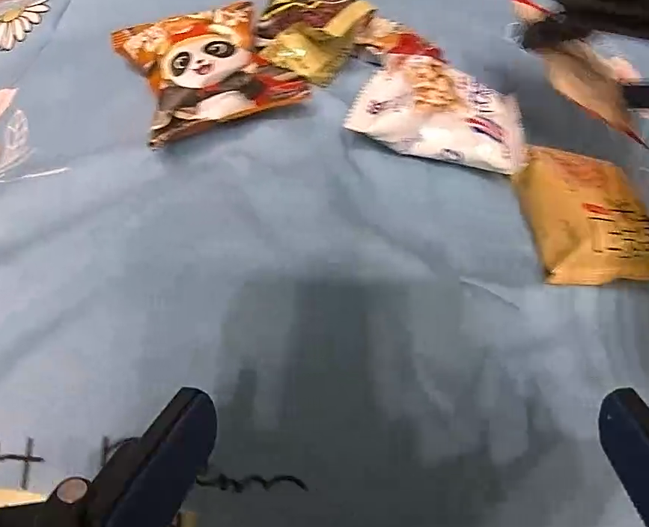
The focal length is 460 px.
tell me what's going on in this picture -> an open gripper is over a blue cloth with a bunch of small wrapped snacks lying towards the far side.
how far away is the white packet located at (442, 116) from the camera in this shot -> roughly 20.0 cm
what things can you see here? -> there are several snack packets, including an orange one with a panda, a white one and a tan one, on a blue cloth, plus two dark gripper fingers.
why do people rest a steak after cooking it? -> resting lets the juices settle so the meat stays moist when you cut it.
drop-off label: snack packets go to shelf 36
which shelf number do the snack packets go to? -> shelf 36
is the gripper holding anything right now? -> no, the gripper is open and there's nothing between its fingers.
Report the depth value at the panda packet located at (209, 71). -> roughly 18.1 cm
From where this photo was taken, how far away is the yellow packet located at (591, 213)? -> roughly 17.3 cm
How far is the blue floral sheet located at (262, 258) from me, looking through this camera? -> roughly 17.3 cm
